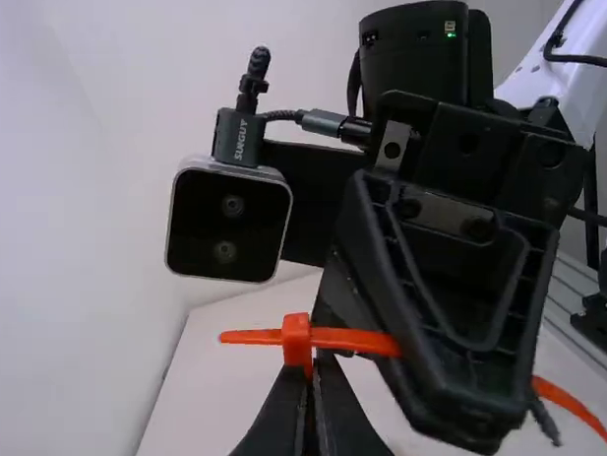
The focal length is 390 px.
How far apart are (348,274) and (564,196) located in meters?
0.071

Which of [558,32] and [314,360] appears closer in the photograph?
[314,360]

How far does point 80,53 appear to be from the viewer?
0.799m

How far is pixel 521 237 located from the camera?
10.7cm

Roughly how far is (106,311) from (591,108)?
2.337ft

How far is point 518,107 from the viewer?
0.248 m

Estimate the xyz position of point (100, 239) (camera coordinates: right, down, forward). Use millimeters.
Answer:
(-379, 22, 720)

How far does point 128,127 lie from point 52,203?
0.294m

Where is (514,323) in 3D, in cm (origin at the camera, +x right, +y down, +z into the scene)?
(4.6, 2.1, 8.2)

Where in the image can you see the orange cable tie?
(295, 336)

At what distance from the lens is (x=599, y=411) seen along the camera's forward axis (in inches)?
17.11

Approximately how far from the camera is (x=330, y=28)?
0.804 meters

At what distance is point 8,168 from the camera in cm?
55.1

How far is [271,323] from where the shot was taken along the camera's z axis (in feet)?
2.691

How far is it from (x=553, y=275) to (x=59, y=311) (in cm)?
77.5

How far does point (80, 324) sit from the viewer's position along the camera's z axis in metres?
0.592

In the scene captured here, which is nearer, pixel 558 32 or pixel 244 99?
pixel 244 99

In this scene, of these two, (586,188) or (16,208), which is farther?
(586,188)
